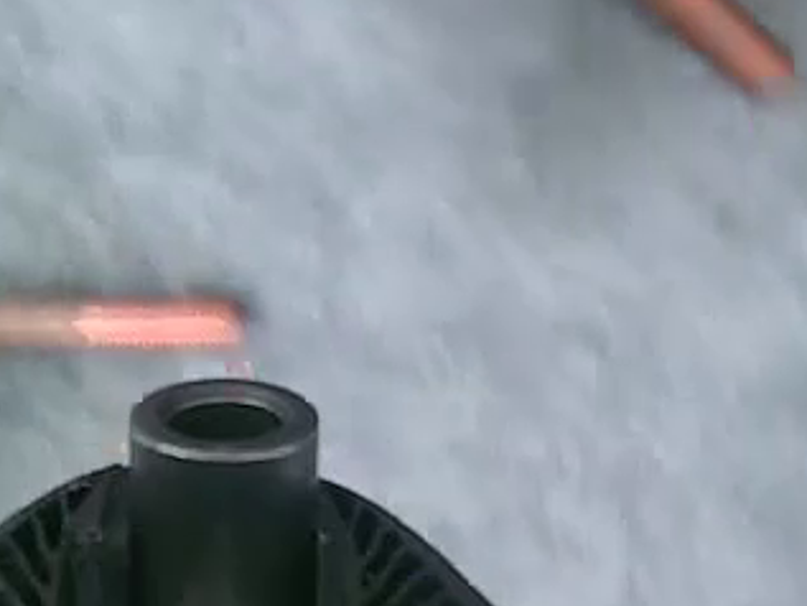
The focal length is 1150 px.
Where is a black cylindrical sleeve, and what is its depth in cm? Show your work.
Location: (220, 599)
Endpoints: (131, 571), (314, 571)
Size in the image = 314 - 131 = 183 px
True size ≈ 1.9 cm
Depth = focal length * true size / size in the image = 1150 * 1.9 / 183 = 11.9 cm
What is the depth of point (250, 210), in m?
0.210
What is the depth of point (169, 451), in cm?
11.6
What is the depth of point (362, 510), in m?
0.126
